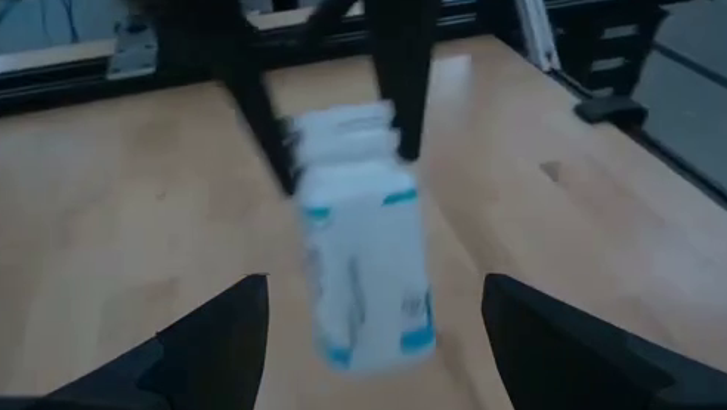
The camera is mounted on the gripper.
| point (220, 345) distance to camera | 7.4 cm |
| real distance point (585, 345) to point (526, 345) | 1.7 cm |
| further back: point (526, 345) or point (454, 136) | point (454, 136) |
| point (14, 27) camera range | 254.9 cm |
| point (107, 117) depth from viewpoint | 46.0 cm |
